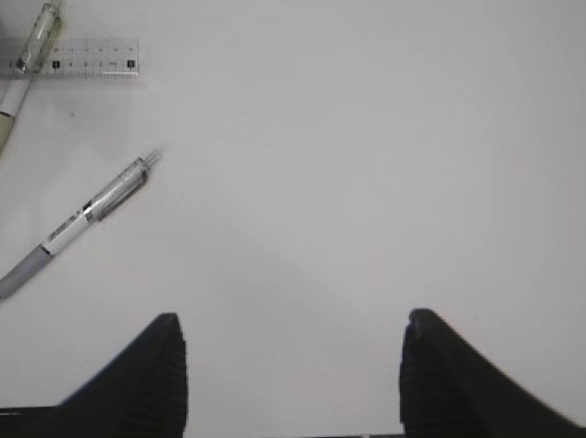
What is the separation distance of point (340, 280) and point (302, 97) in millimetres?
133

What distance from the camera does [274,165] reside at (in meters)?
0.391

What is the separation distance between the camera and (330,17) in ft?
1.347

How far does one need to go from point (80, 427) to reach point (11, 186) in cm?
34.5

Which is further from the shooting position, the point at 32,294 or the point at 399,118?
the point at 399,118

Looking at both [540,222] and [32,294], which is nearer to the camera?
[32,294]

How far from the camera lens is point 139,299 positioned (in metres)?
0.373

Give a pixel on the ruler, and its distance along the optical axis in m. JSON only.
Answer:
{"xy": [78, 56], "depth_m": 0.396}

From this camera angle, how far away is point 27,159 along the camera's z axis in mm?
382

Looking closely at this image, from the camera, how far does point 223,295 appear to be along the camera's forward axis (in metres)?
0.376

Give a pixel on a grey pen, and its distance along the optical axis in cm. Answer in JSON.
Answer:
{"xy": [65, 233], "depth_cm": 36.7}

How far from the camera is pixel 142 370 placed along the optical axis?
0.302ft

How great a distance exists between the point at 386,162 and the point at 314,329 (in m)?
0.127

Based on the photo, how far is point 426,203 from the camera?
1.291 feet

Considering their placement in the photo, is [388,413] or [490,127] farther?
[490,127]

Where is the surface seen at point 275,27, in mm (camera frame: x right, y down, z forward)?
(-12, -139, 407)

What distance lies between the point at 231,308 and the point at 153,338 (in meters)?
0.275

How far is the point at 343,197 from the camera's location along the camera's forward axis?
1.282 ft

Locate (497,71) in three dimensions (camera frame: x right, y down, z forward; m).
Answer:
(0.150, -0.109, 0.411)
